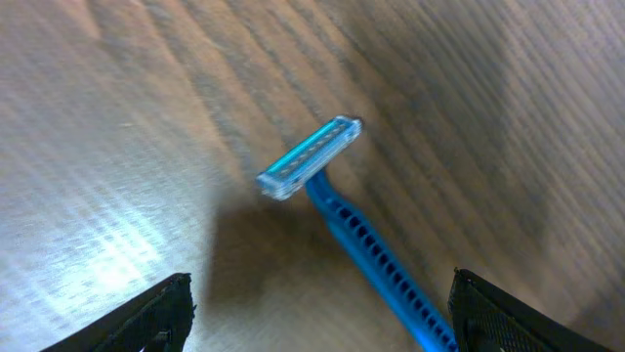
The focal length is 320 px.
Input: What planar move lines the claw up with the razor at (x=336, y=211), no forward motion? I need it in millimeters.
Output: right 9, up 10
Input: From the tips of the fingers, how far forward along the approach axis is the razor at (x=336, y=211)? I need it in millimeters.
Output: 27
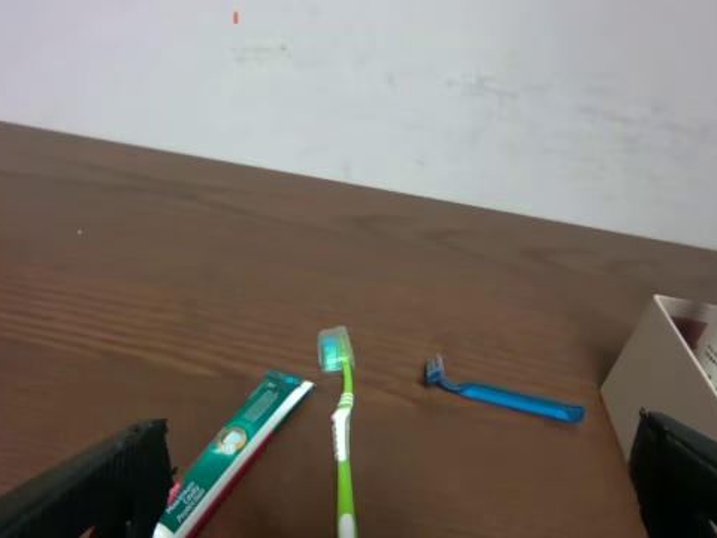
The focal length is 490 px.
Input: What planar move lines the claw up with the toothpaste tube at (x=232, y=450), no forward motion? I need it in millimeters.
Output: left 83, down 123
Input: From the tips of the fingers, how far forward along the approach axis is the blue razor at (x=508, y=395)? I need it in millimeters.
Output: 192
